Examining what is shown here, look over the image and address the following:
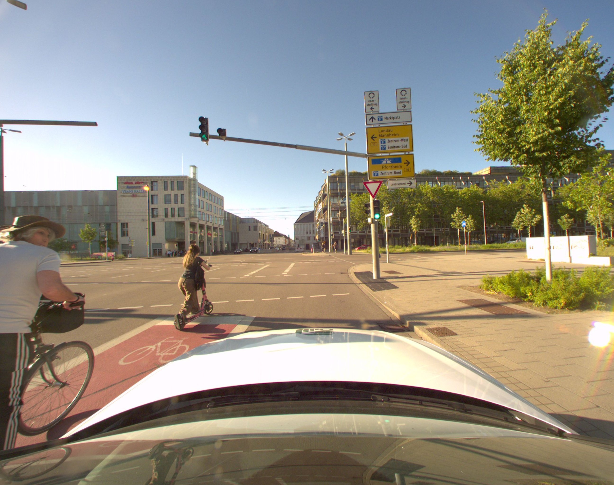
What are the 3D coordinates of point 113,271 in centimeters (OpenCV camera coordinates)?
(-1349, 203, 1569)

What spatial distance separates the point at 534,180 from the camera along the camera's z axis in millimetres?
5694

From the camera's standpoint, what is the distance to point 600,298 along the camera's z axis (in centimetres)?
485

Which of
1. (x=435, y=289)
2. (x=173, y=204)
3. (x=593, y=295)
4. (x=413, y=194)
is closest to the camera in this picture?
(x=593, y=295)

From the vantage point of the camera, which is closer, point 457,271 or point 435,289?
point 435,289

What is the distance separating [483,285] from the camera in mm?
6476

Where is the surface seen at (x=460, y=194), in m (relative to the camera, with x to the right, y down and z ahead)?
(35.01, -10.84, 54.00)

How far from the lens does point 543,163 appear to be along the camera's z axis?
18.5ft

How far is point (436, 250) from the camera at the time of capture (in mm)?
28484

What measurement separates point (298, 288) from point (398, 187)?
577cm

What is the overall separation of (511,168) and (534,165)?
0.46 meters

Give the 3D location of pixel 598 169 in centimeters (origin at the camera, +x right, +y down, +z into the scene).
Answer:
(1982, -488, 1583)

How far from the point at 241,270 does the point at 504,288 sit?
12525 mm

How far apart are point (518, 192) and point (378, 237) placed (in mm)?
35990

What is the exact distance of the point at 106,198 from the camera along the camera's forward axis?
59.1 meters

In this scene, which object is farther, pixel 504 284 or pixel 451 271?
pixel 451 271

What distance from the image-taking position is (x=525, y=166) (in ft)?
20.0

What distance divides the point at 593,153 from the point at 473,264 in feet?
29.4

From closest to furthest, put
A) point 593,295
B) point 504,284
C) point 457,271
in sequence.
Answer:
1. point 593,295
2. point 504,284
3. point 457,271

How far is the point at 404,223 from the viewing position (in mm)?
56264

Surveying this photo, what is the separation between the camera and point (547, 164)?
19.0 feet

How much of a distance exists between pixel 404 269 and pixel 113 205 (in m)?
74.0

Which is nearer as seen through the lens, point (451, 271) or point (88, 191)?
point (451, 271)
